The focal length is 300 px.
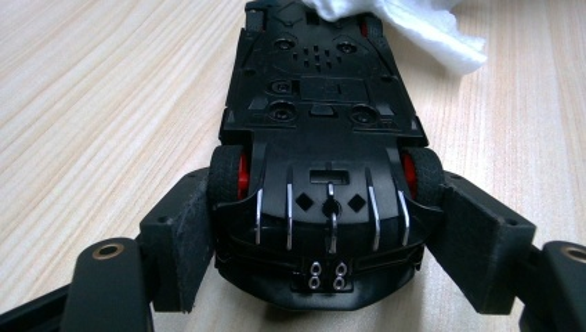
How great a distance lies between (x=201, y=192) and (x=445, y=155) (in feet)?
0.357

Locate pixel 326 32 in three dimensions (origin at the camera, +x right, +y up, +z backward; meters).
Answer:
(0.014, 0.057, -0.127)

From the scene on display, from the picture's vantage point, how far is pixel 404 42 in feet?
0.576

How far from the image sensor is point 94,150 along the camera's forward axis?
14.5 cm

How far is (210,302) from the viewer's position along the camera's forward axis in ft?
0.348

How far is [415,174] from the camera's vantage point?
79 mm

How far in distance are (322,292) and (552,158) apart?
12.3cm

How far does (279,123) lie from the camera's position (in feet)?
0.287

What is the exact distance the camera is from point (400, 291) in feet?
0.344

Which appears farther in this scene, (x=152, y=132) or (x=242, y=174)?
(x=152, y=132)

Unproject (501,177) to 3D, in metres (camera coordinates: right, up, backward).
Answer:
(0.088, -0.005, -0.126)

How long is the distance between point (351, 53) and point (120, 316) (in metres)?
0.108

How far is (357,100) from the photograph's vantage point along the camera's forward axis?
0.310 feet

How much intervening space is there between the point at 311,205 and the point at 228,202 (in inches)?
0.83

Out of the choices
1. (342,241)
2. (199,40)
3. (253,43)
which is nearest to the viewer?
(342,241)

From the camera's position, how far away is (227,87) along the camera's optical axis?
16.3cm

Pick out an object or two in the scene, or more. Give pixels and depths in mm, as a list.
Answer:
- black toy car (321,151): 81 mm

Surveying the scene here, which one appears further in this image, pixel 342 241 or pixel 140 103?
pixel 140 103
